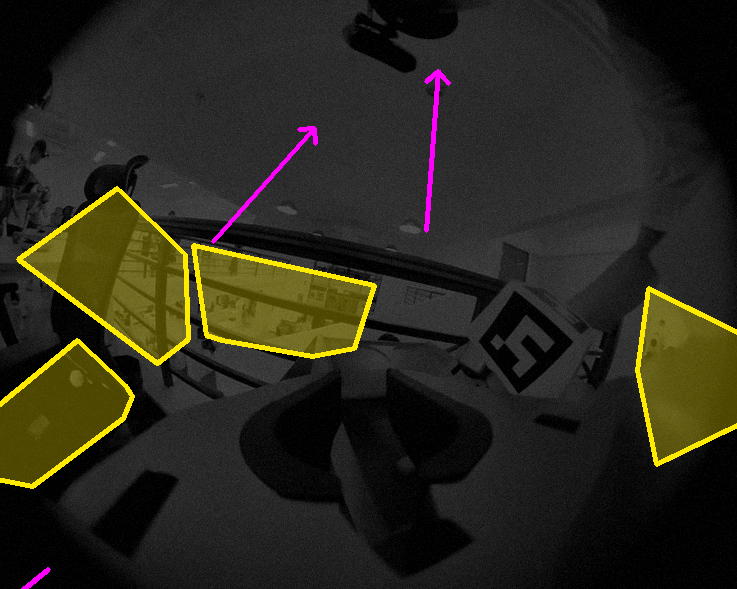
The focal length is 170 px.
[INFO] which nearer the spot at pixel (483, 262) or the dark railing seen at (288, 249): the dark railing seen at (288, 249)
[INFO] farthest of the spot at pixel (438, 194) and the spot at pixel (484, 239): the spot at pixel (438, 194)
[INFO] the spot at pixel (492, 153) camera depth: 191 centimeters
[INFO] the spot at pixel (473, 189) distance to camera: 263 centimeters
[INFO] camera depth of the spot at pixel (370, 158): 268 centimeters
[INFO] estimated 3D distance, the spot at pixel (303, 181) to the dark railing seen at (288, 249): 404 centimeters
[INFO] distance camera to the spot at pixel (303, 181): 349 centimeters
